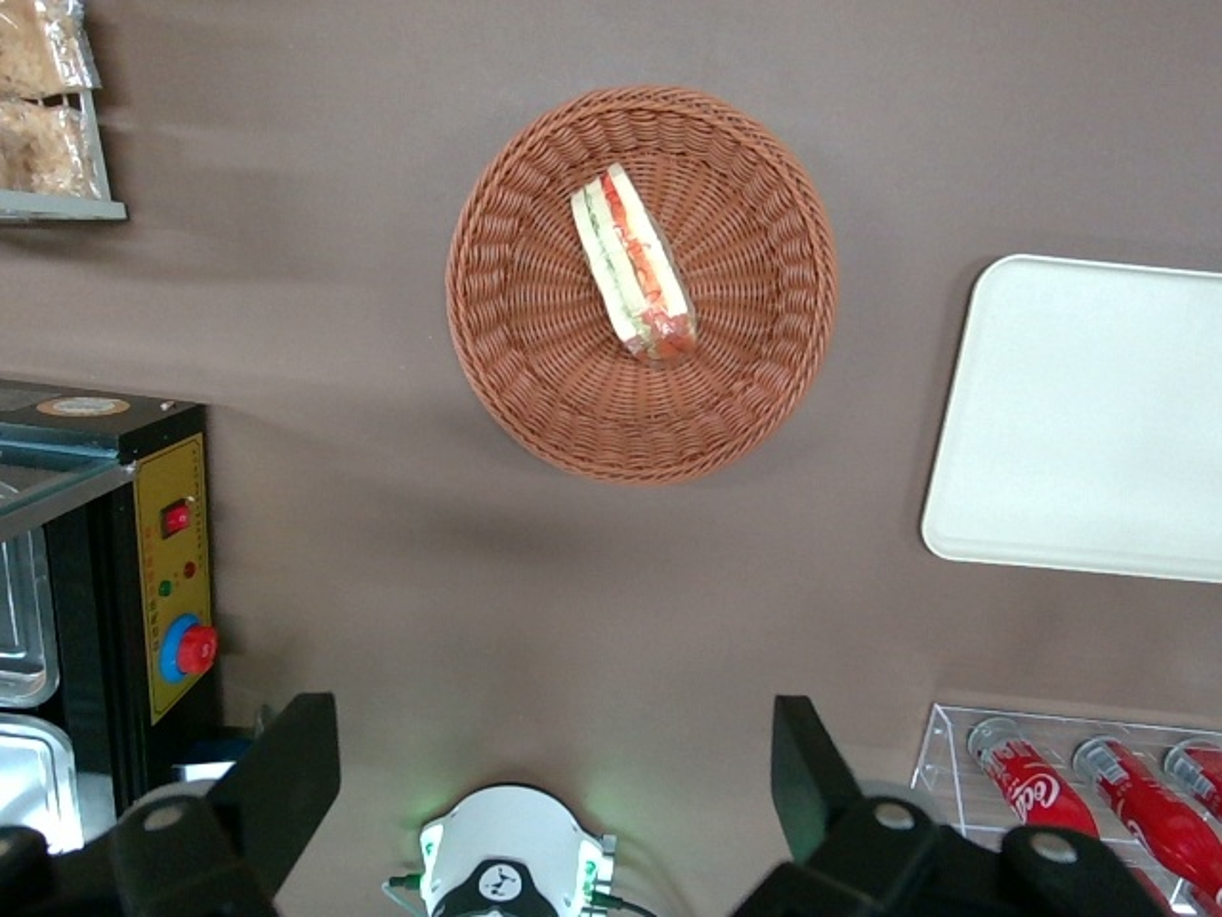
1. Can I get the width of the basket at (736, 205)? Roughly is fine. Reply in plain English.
The estimated width of the basket at (736, 205) is 289 mm.
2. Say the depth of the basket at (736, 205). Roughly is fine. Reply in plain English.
The camera sees the basket at (736, 205) at a depth of 572 mm.
